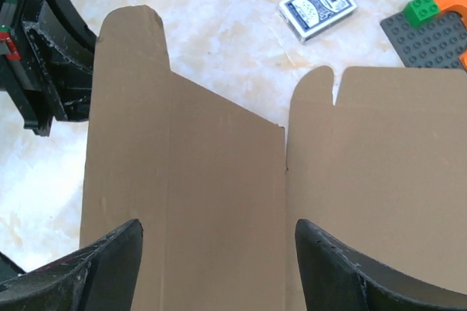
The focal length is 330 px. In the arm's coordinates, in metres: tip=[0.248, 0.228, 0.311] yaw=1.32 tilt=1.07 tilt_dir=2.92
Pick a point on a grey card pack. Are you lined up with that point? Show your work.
Grey card pack: at (311, 13)
Spot straight below the gripper: (228, 237)
Offset right in the image ~ 0.113 m
Offset up in the image ~ 0.315 m
Image right, in the arm's axes = (cos(yaw), sin(yaw)) = (cos(1.32), sin(1.32)) = (0.248, 0.969)
Image up, in the arm's axes = (-sin(yaw), cos(yaw)) = (-0.969, 0.248)
Move = offset right * image right + offset up * image up = 0.113 * (0.248, 0.969) + 0.315 * (-0.969, 0.248) = (-0.277, 0.188) m
New position = tip + move = (0.248, 0.228) + (-0.277, 0.188) = (-0.029, 0.416) m
Distance to move = sqrt((-0.277)**2 + 0.188**2) = 0.335 m
Lined up (within 0.02 m)? 0.335 >= 0.02, so no
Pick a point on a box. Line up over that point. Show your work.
Box: at (419, 174)
Spot straight below the gripper: (228, 237)
Offset right in the image ~ 0.249 m
Offset up in the image ~ 0.087 m
Image right, in the arm's axes = (cos(yaw), sin(yaw)) = (cos(1.32), sin(1.32)) = (0.248, 0.969)
Image up, in the arm's axes = (-sin(yaw), cos(yaw)) = (-0.969, 0.248)
Move = offset right * image right + offset up * image up = 0.249 * (0.248, 0.969) + 0.087 * (-0.969, 0.248) = (-0.023, 0.263) m
New position = tip + move = (0.248, 0.228) + (-0.023, 0.263) = (0.225, 0.491) m
Distance to move = sqrt((-0.023)**2 + 0.263**2) = 0.264 m
Already lined up (within 0.02 m)? 0.264 >= 0.02, so no
